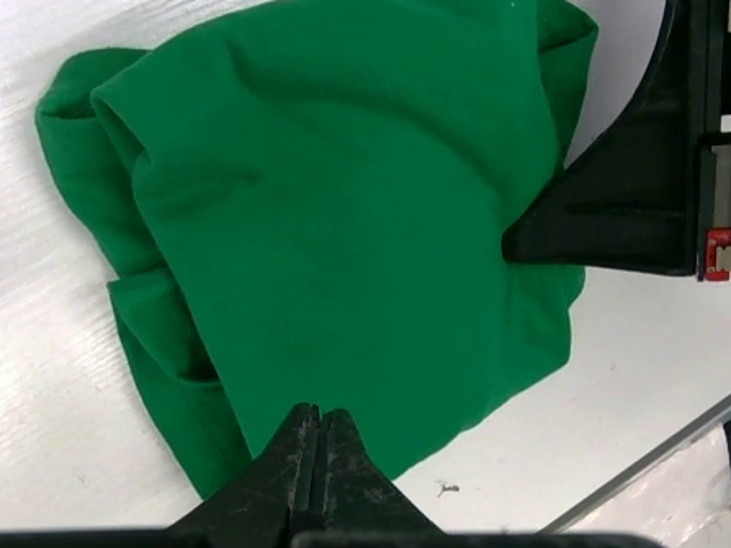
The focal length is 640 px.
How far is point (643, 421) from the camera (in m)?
0.39
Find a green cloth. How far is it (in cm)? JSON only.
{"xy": [300, 179], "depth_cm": 21.2}
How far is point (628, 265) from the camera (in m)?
0.25
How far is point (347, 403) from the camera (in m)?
0.24
